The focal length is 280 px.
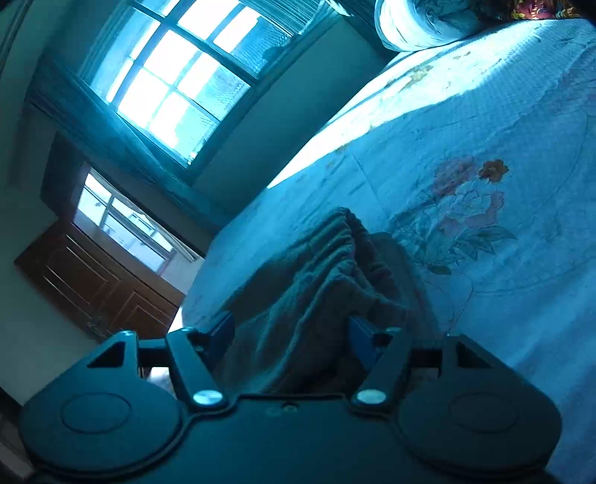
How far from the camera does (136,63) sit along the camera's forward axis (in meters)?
1.422

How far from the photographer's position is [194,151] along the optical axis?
1.910 m

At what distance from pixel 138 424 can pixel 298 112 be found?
1774 mm

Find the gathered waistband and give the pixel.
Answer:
(346, 238)

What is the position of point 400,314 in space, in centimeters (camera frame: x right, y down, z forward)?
(5.9, 3.3, 14.2)

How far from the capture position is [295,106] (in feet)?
5.073

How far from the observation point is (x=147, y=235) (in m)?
3.928

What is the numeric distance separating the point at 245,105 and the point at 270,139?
0.289 m

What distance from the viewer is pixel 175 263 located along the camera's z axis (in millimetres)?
4064

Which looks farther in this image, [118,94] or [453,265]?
[118,94]

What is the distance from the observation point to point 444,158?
10.34 inches

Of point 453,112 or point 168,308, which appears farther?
point 168,308

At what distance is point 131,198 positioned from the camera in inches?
76.16

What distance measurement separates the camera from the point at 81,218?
7.288 feet

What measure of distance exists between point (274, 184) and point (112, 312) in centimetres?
187.9

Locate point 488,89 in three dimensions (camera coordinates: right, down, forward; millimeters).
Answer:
(268, -226, 257)

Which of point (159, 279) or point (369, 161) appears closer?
point (369, 161)

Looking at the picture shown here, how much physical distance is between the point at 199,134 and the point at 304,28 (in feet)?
3.707
